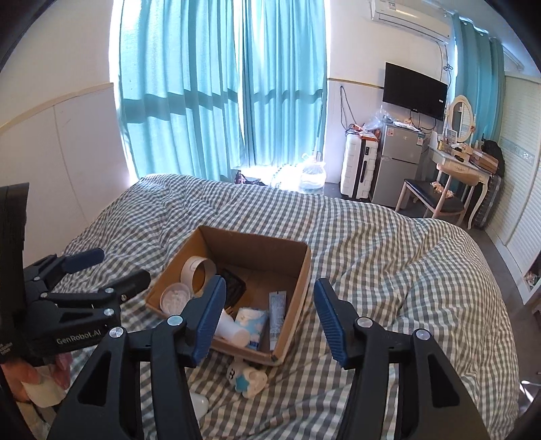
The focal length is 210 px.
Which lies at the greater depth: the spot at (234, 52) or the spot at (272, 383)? The spot at (234, 52).
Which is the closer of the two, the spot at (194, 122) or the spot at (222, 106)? The spot at (194, 122).
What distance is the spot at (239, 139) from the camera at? 2.16 m.
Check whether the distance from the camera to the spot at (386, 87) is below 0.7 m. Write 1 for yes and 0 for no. 0
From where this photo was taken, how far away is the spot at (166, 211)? 0.60 m.
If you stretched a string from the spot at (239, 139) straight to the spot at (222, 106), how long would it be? 0.54 m.
